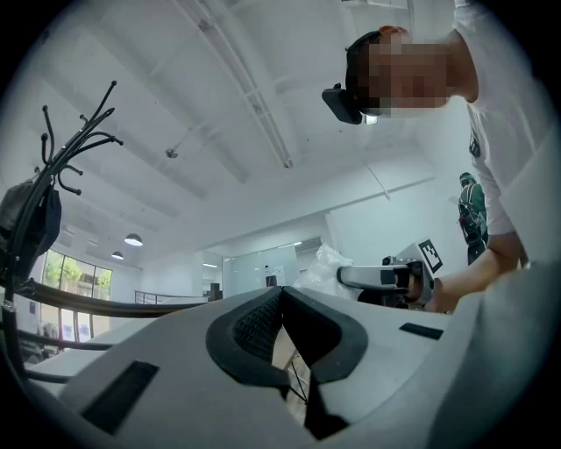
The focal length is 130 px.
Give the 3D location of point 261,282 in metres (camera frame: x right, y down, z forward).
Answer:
(-0.771, 2.185, 4.600)

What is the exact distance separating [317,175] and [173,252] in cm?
508.3

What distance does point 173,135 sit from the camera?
2025 millimetres

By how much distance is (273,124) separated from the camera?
7.058ft

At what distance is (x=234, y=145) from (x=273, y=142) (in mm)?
913

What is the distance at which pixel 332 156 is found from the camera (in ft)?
9.412

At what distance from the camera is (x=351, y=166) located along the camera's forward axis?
103.22 inches

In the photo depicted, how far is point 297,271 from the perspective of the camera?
14.313ft

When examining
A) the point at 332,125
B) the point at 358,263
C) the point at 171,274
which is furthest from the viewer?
the point at 171,274

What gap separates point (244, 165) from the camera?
10.435 feet

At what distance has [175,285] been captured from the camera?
11.381 ft

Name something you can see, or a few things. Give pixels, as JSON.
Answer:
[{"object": "bag", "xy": [321, 266]}]

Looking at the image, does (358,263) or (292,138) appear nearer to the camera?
(358,263)

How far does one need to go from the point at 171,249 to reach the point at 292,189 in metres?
4.610

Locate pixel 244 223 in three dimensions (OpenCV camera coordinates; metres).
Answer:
(-0.905, -0.007, 3.042)

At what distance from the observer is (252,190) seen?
3290 millimetres

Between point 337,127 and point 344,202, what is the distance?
1685 millimetres

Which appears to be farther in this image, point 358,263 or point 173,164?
point 173,164
